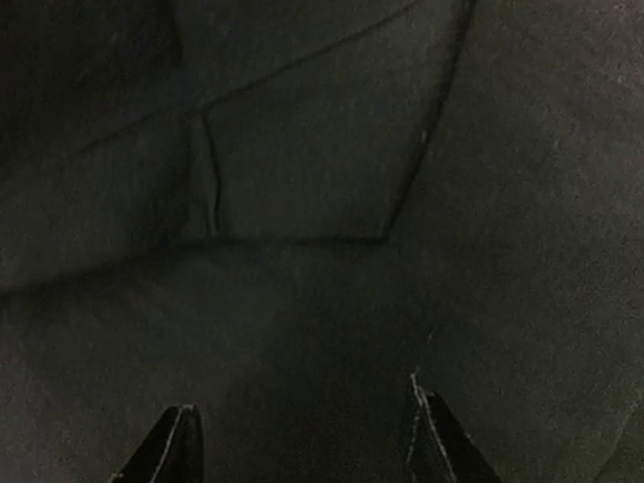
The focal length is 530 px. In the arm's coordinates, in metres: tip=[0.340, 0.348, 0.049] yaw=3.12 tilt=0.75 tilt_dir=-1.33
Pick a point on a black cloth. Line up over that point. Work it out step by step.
Black cloth: at (252, 112)
Going straight down, the gripper lands at: (315, 403)
Offset right in the image: about -0.017 m
Offset up in the image: about 0.078 m
Image right, in the arm's axes = (cos(yaw), sin(yaw)) = (cos(3.12), sin(3.12)) = (-1.000, 0.022)
Image up, in the arm's axes = (-sin(yaw), cos(yaw)) = (-0.022, -1.000)
Move = offset right * image right + offset up * image up = -0.017 * (-1.000, 0.022) + 0.078 * (-0.022, -1.000) = (0.015, -0.078) m
Target = tip + move = (0.340, 0.348) + (0.015, -0.078) = (0.355, 0.270) m
Length of the move = sqrt(0.015^2 + (-0.078)^2) = 0.079 m
Lined up before the move (within 0.02 m)? 0.079 >= 0.02, so no
